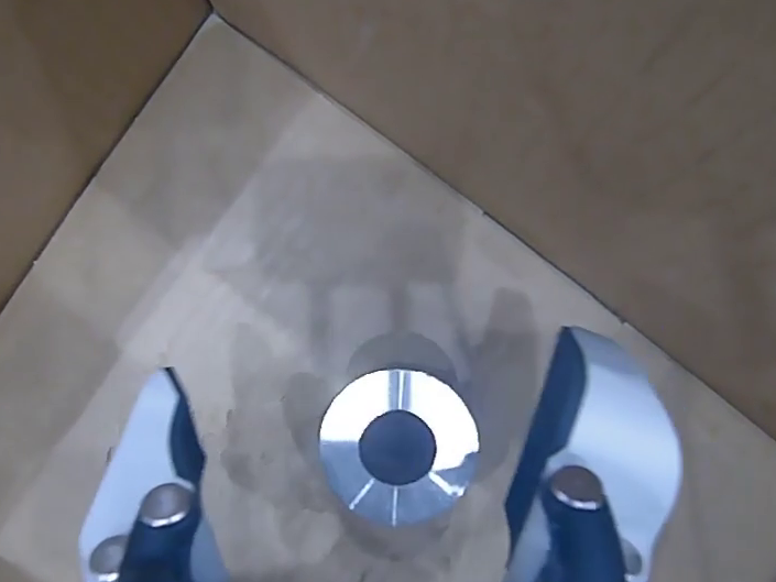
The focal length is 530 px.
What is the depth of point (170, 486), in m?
0.089
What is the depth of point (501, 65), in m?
0.092
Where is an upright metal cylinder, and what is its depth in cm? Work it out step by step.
Location: (396, 447)
Endpoints: (319, 447), (478, 447)
Apparent size = 478 - 319 = 159 px
Actual size: about 3.7 cm
Depth = focal length * actual size / apparent size = 530 * 3.7 / 159 = 12.3 cm
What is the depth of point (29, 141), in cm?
14.5
